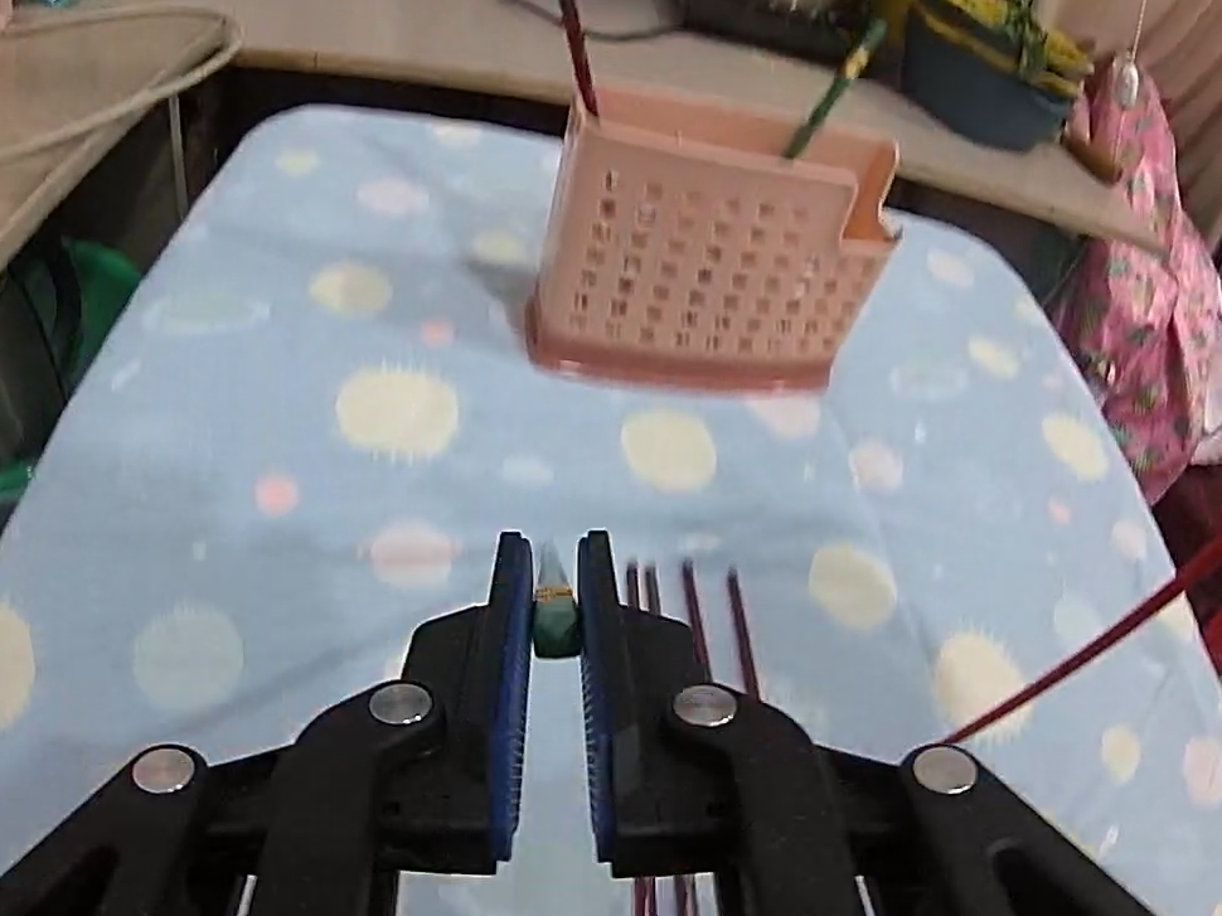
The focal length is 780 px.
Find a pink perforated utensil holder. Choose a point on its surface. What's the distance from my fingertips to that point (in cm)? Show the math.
Where the fingertips would meet: pixel (552, 552), depth ≈ 13.1 cm
Pink perforated utensil holder: pixel (702, 258), depth ≈ 37.4 cm
Ahead = object depth - fingertip depth = 37.4 - 13.1 = 24.3 cm
Right of the fingertips ≈ 7.3 cm
Down from the fingertips ≈ -8.0 cm
Distance = √(ahead² + right² + down²) = √(24.3² + 7.3² + (-8.0)²) = 26.6 cm
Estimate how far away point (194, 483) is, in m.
0.321
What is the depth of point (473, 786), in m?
0.068
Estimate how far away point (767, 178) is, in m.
0.344
